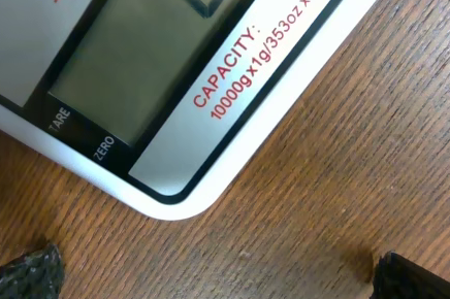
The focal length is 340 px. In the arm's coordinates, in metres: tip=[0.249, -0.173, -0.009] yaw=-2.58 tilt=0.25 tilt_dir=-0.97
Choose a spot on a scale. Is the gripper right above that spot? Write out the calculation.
Scale: at (139, 65)
Going straight down, the gripper lands at: (221, 260)
Error right in the image ≈ -0.016 m
Error up in the image ≈ 0.055 m
Image right, in the arm's axes = (cos(yaw), sin(yaw)) = (cos(-2.58), sin(-2.58)) = (-0.846, -0.533)
Image up, in the arm's axes = (-sin(yaw), cos(yaw)) = (0.533, -0.846)
Move = error right × image right + error up × image up = -0.016 × (-0.846, -0.533) + 0.055 × (0.533, -0.846) = (0.043, -0.038) m
Goal = tip + move = (0.249, -0.173) + (0.043, -0.038) = (0.292, -0.211) m
Length of the move = √(0.043² + (-0.038)²) = 0.057 m
Lined up (within 0.02 m)? 0.057 ≥ 0.02, so no
